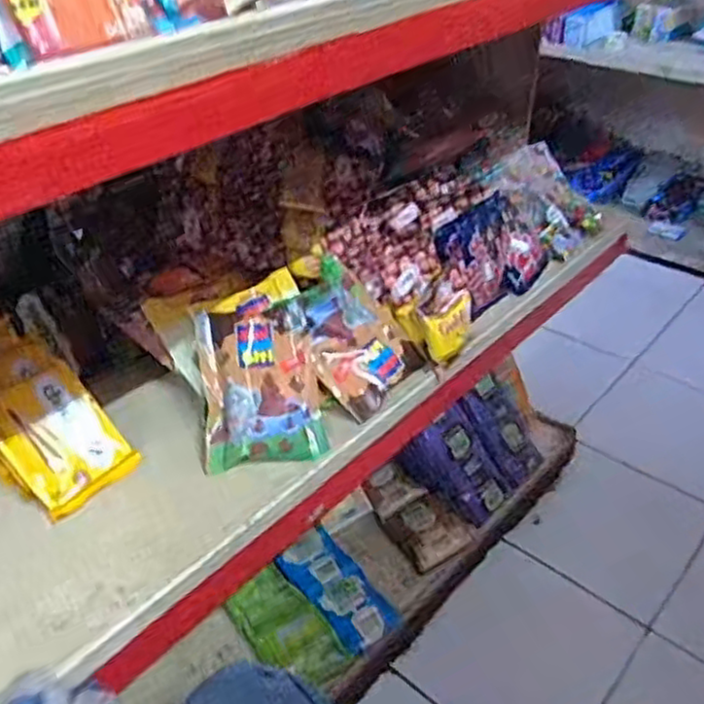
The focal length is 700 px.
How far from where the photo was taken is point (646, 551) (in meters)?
1.23

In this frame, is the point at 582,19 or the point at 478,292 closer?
the point at 478,292

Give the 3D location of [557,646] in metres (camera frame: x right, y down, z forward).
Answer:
(0.298, 0.427, 1.015)

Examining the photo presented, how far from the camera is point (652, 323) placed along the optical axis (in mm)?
1639

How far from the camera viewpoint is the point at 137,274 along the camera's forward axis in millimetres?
757

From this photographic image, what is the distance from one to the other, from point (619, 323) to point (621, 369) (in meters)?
0.13

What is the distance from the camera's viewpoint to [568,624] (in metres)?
1.04

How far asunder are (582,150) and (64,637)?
6.338ft

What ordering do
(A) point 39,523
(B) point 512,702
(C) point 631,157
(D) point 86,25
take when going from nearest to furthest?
(D) point 86,25 < (A) point 39,523 < (B) point 512,702 < (C) point 631,157

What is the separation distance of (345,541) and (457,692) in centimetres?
26.7

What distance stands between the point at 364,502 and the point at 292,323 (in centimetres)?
51.1

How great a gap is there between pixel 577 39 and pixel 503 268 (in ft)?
4.03

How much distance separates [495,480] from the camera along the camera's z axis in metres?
1.14

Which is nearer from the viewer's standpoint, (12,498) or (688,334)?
(12,498)

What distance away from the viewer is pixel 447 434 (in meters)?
1.11

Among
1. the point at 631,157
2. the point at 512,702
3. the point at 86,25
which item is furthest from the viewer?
the point at 631,157

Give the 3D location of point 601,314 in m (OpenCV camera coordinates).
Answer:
(0.564, -0.085, 1.582)

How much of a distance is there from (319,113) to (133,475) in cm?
45.6

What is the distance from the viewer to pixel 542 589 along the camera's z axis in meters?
1.08

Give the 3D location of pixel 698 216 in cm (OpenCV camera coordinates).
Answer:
(95.8, -37.5, 193.3)

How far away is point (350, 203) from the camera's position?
777mm

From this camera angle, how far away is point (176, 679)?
0.93 metres
